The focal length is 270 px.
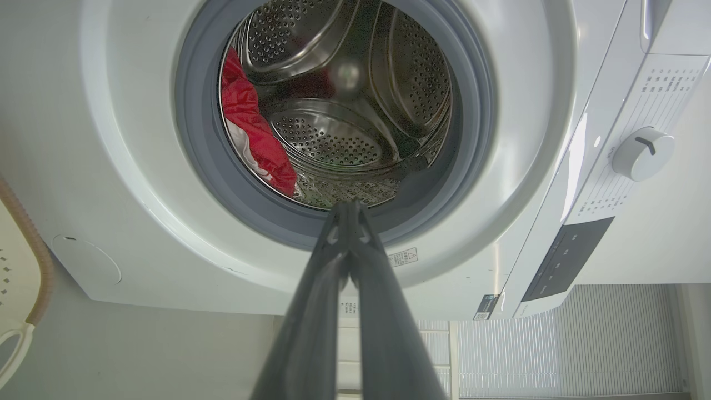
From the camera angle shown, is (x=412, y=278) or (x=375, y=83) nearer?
(x=412, y=278)

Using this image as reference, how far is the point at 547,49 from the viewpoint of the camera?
250mm

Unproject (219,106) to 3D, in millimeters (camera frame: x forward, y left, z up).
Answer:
(375, 186, 119)

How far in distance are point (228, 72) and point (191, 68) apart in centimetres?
15.9

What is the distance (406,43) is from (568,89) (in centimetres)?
39.8

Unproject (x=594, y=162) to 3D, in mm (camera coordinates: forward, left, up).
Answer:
(297, -268, 34)

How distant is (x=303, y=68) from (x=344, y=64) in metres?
0.095

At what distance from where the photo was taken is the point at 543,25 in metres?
0.240

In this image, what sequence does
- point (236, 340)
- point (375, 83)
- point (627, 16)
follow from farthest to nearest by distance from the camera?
1. point (236, 340)
2. point (375, 83)
3. point (627, 16)

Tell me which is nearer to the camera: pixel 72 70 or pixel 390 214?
pixel 72 70

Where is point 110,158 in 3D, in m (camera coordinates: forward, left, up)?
(0.308, 0.281, 0.040)

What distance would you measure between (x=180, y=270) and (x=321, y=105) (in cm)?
46.3

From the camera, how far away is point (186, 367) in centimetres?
78.7

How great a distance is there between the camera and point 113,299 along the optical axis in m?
0.466

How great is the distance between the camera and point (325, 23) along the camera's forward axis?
22.77 inches

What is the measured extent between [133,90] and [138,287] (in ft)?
1.069

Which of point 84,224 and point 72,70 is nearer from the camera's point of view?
point 72,70

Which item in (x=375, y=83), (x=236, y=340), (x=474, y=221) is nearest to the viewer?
(x=474, y=221)

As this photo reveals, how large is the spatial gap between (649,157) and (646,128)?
31 mm

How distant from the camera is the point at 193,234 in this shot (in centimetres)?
38.5

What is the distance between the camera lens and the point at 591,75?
0.249m

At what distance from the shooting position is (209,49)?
0.869ft

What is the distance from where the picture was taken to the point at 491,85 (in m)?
0.272
